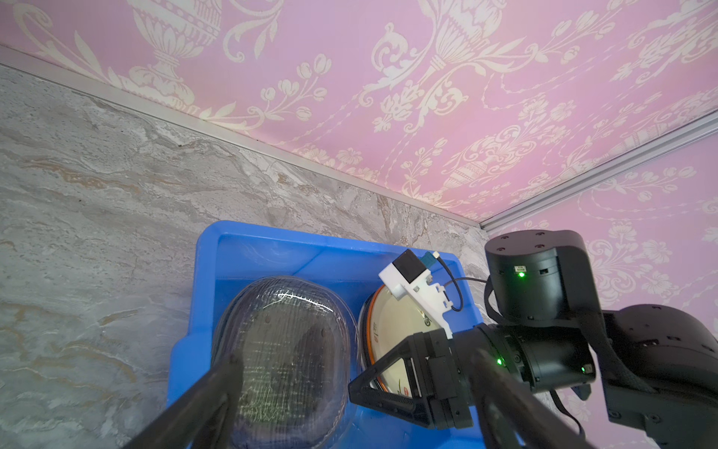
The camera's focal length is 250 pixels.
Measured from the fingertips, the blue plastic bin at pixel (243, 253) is 16.5 cm away.
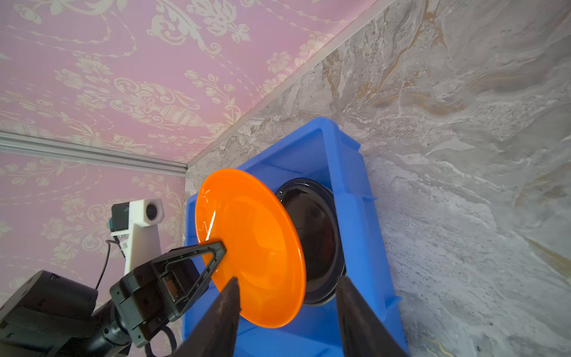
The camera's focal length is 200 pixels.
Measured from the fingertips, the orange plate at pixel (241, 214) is 12.8 cm away.
